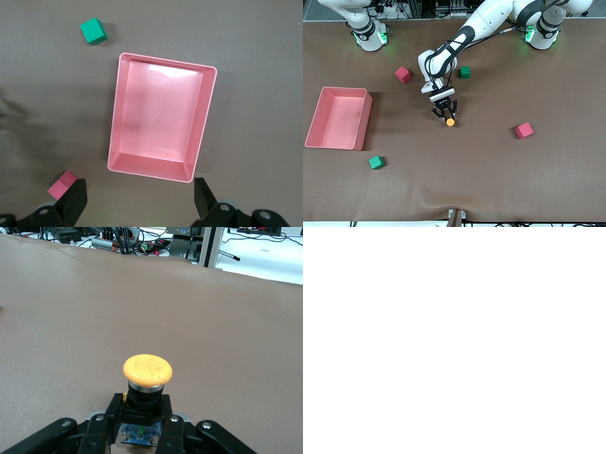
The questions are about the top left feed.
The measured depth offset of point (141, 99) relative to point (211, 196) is 449 millimeters.
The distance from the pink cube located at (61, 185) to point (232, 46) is 672 millimeters.
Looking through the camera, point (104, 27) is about 528 millimeters away.
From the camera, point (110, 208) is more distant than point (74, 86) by 91 millimeters.
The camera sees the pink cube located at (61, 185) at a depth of 580 millimeters.
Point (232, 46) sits 525 millimeters from the camera.
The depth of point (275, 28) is 510 millimeters.
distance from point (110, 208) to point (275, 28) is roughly 780 millimeters
